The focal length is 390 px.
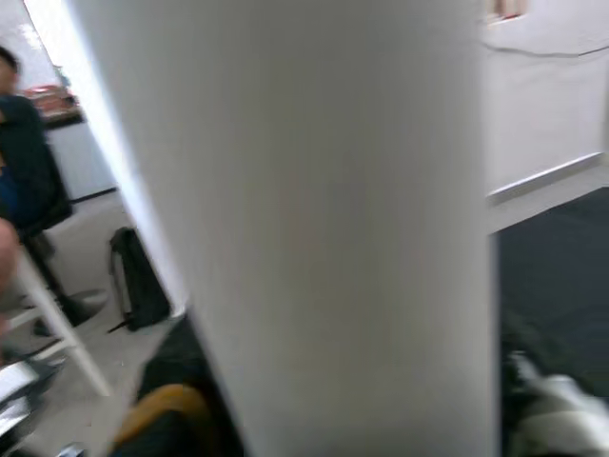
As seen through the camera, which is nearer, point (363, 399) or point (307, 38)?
point (307, 38)

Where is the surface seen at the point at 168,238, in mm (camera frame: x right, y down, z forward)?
(-22, 2, 63)

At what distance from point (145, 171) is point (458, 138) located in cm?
4.5

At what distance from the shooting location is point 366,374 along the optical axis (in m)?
0.064

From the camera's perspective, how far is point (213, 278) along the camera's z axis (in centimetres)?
6.0

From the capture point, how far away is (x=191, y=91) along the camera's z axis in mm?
48

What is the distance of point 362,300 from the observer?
58 mm

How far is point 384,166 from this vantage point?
5.0cm

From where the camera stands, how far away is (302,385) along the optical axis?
0.215ft

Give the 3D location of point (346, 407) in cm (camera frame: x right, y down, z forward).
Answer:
(0.7, 3.2, 6.7)

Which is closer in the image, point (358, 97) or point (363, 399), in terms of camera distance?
point (358, 97)

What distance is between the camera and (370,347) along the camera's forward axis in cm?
6.2

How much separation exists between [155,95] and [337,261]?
3.3 centimetres

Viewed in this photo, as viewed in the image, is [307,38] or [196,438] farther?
[196,438]

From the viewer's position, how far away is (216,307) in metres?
0.063

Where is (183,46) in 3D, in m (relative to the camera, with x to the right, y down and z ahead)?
(-0.015, -0.022, 0.046)

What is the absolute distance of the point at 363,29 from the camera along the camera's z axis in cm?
4.4

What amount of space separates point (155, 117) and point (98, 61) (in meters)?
0.012

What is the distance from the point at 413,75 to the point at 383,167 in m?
0.012

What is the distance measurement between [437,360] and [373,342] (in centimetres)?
1.2

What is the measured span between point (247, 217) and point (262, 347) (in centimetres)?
2.3
